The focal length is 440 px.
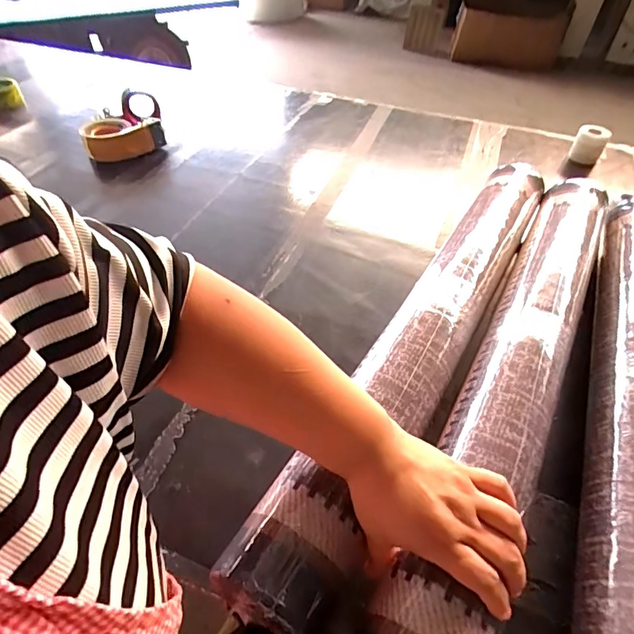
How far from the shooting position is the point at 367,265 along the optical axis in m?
0.734

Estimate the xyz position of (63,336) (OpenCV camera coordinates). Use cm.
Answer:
(-12.4, 1.0, 21.4)

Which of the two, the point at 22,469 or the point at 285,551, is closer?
the point at 22,469

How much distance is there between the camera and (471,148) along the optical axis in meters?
1.044

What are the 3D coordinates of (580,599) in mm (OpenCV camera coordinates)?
(220, 236, 362)

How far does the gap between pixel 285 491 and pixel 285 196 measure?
648mm

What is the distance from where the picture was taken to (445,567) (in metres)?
0.314

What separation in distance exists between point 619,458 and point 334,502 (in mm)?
285

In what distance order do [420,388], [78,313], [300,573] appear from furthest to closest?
[420,388] → [300,573] → [78,313]

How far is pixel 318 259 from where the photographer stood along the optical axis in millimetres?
738

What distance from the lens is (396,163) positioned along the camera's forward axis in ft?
3.267

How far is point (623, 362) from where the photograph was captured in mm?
499

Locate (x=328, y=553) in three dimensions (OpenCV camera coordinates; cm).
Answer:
(0.9, 18.6, 34.1)

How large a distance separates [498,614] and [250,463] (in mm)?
276

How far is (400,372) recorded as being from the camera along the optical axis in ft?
1.500

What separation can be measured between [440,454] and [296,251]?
1.546 feet

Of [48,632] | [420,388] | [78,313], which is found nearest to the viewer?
[48,632]

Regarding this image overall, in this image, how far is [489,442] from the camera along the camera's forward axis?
1.334 ft

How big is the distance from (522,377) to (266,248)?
45.1 centimetres

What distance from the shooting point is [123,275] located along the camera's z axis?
0.887 ft

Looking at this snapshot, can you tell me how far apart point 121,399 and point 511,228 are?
63.1 cm

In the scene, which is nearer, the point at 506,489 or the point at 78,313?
the point at 78,313

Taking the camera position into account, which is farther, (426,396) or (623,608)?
(426,396)
